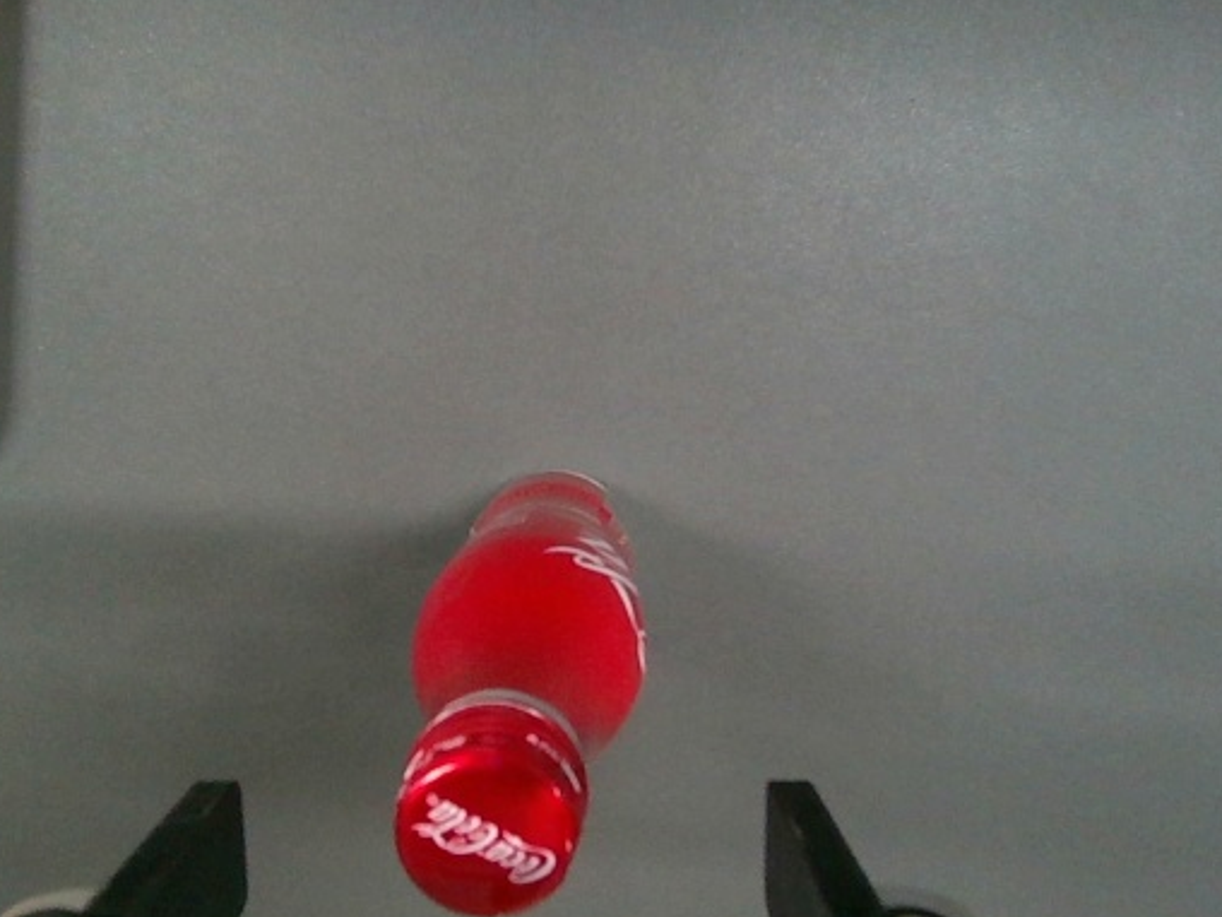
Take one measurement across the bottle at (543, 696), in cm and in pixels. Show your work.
True span ≈ 4.4 cm
Edge pixels: (414, 683), (632, 705)
Span in pixels = √((632 − 414)² + (705 − 683)²) = 219 px
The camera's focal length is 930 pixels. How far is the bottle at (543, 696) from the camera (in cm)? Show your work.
Depth = focal length × true span / span in pixels = 930 × 4.4 / 219 = 18.7 cm
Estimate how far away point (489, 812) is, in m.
0.13
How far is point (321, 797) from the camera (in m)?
0.33
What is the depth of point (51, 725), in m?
0.33
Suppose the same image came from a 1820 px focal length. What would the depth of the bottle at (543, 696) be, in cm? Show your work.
Depth = focal length × true span / span in pixels = 1820 × 4.4 / 219 = 36.6 cm
